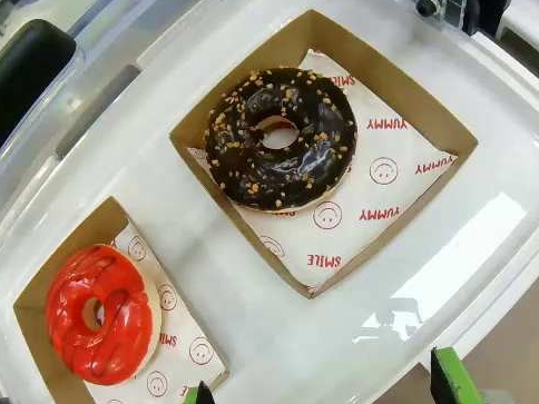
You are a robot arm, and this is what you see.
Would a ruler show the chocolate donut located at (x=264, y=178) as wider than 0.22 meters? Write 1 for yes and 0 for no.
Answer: 0
